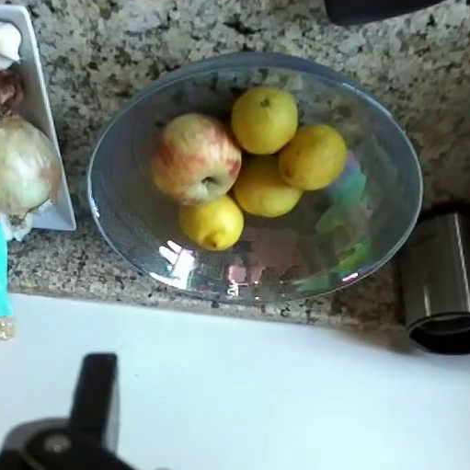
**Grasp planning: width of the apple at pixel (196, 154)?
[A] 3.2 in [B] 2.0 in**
A

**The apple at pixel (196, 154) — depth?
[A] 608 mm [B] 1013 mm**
A

